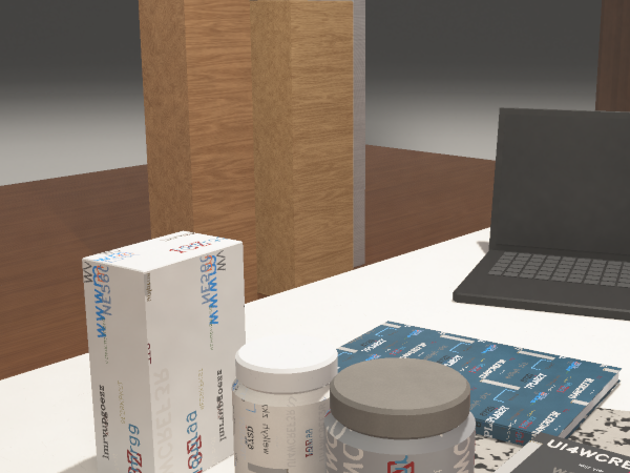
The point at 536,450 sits 60.8cm from the camera.
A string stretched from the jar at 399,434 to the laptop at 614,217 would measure 82.9cm.
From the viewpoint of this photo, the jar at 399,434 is 42.1cm away.
